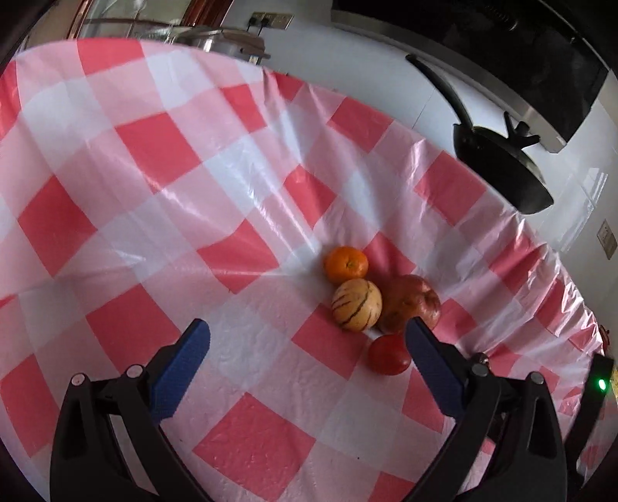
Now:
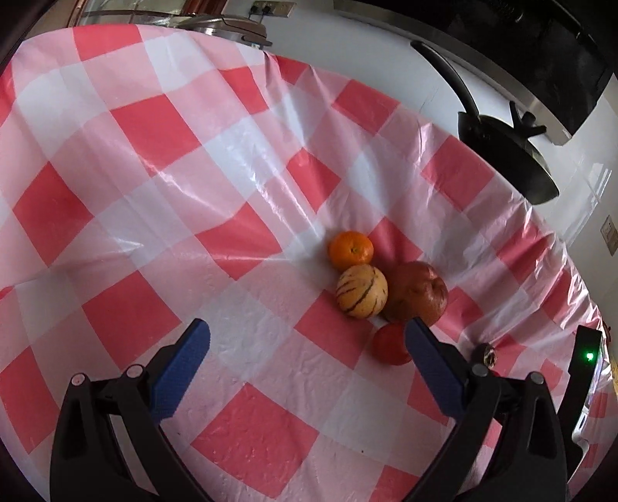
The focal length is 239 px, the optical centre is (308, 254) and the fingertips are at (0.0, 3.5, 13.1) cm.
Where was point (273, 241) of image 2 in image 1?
[270, 257]
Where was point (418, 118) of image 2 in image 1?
[411, 135]
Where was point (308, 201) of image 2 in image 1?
[305, 218]
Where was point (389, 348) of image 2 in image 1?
[384, 358]
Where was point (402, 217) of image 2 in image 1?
[396, 232]
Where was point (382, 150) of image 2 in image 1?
[376, 166]
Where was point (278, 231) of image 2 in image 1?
[275, 247]
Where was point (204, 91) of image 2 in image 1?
[205, 109]
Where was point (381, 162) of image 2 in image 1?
[375, 178]
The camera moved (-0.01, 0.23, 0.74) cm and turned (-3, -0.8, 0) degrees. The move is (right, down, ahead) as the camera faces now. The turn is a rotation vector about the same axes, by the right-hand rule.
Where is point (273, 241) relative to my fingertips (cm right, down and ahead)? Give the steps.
Match in image 1: (270, 257)
Lens distortion: small
With the camera's turn undone = (270, 257) rotated by (3, 0.8, 0) degrees = (273, 244)
Disparity in y = 244 - 241 = 3 px, too small to triangulate
Depth by eye ≈ 20.5 cm
Right of the camera = (x - centre x) × depth / focal length = (273 - 308) × 20.5 / 239 = -3.0 cm
Down from the camera = (y - centre y) × depth / focal length = (241 - 254) × 20.5 / 239 = -1.1 cm
From the fingertips = (right, down, depth) - fingertips = (-3.0, -1.1, 20.5) - (0.0, 3.5, 13.1) = (-3.0, -4.6, 7.4) cm
Between the fingers? no
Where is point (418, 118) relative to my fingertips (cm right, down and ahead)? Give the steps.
Match in image 1: (411, 135)
Lens distortion: too large to triangulate
Depth by eye ≈ 17.9 cm
Right of the camera ≈ 10.3 cm
Down from the camera ≈ -12.7 cm
From the fingertips = (right, down, depth) - fingertips = (10.3, -12.7, 17.9) - (0.0, 3.5, 13.1) = (10.3, -16.2, 4.8) cm
Between the fingers? no
